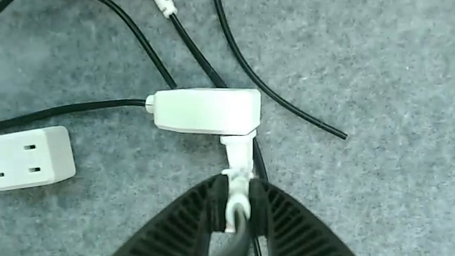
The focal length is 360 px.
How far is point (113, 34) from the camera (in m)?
0.20
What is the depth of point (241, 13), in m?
0.19
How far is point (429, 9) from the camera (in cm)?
18.6
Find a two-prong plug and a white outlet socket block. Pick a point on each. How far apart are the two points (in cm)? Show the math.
Two-prong plug: pixel (209, 110), depth ≈ 16.6 cm
White outlet socket block: pixel (31, 159), depth ≈ 18.3 cm
Gap across the image ≈ 9.6 cm
Depth gap = 18.3 - 16.6 = 1.7 cm
Total distance = √(gap across the image² + depth gap²) = √(9.6² + 1.7²) = 9.7 cm
